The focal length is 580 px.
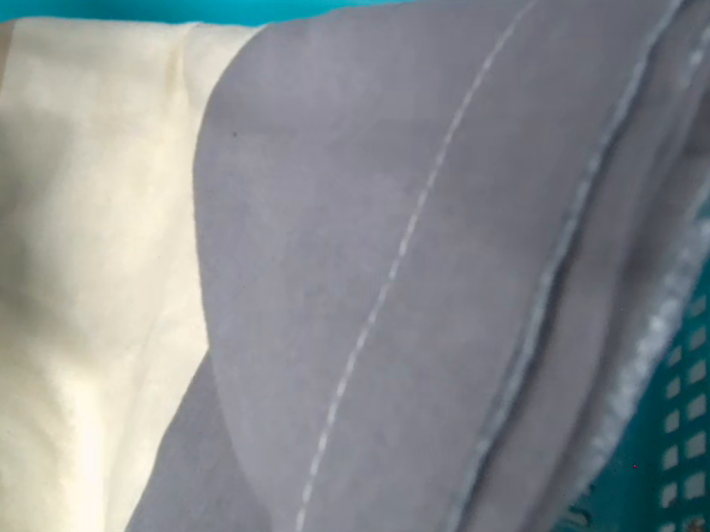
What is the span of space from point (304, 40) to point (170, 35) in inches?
2.61

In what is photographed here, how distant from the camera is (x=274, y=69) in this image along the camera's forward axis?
4.56 inches

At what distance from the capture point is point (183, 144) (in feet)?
0.500

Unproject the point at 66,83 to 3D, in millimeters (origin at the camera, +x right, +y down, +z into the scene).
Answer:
(-84, -50, 163)

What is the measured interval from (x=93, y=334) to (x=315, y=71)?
89mm

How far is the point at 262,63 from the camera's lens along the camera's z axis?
0.118 metres

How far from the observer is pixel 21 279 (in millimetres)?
157

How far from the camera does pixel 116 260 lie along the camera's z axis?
0.493 feet

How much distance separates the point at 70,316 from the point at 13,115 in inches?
2.38

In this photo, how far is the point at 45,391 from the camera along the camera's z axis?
0.148m

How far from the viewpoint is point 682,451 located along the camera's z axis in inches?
7.29

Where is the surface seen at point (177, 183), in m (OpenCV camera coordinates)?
(-0.047, -0.021, 0.151)

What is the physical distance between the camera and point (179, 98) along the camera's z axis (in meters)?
0.154

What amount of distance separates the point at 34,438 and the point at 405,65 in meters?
0.124

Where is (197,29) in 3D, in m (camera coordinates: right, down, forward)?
(-0.045, -0.062, 0.159)

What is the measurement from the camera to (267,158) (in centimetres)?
11.0
